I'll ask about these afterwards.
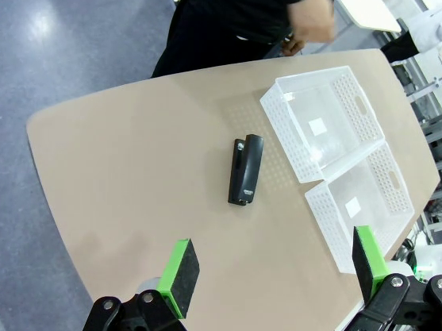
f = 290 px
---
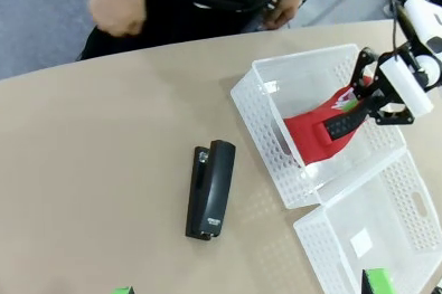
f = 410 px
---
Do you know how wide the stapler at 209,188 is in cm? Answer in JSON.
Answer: {"value_cm": 4.7}
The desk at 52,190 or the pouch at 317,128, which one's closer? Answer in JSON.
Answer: {"value": "desk"}
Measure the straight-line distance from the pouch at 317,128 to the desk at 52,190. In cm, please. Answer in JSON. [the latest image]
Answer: {"value_cm": 33.6}
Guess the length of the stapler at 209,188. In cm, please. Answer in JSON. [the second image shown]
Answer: {"value_cm": 11.7}
